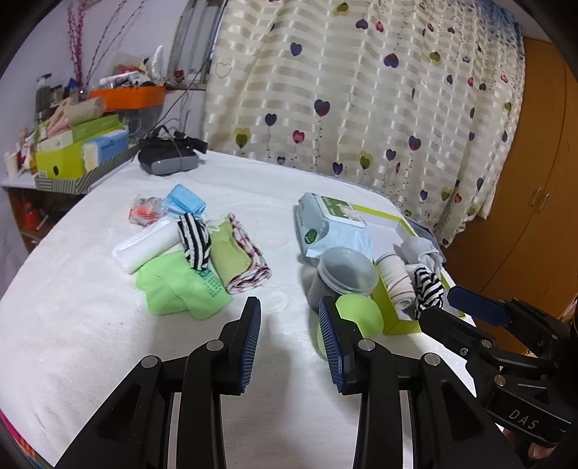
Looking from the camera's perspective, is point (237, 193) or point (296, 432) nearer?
point (296, 432)

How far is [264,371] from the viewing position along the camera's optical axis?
18.1 cm

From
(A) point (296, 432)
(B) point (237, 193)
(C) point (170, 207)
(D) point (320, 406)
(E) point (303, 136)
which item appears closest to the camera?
(A) point (296, 432)

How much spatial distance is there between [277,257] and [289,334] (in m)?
0.12

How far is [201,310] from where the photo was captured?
214 mm

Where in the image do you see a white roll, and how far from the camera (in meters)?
[152, 242], 0.240 meters

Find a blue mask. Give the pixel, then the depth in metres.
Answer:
[186,204], 0.307 metres

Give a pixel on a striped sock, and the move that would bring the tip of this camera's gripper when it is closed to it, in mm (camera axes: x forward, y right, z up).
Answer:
(195, 242), offset (109, -106, 38)

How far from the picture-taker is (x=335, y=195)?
0.55 metres

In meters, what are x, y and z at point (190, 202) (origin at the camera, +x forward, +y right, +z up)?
(0.308, -0.147, 0.063)

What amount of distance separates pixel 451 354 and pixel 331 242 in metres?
0.25

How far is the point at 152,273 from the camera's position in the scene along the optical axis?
224mm

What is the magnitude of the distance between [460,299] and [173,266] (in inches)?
11.47

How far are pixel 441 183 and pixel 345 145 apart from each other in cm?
52.8

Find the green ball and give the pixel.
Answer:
(358,318)

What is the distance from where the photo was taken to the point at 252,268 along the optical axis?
0.776ft

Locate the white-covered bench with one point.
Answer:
(72, 325)

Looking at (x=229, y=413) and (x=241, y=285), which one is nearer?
(x=229, y=413)

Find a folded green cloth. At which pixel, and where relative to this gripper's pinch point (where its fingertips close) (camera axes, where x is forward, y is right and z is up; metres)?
[181, 289], offset (0.089, -0.117, -0.013)

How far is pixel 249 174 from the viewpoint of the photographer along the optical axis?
0.52m

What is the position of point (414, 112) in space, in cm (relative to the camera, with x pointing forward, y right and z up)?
(68.4, 52.0, 54.7)

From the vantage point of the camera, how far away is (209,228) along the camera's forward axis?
28.0 centimetres

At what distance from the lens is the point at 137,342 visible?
0.16 m
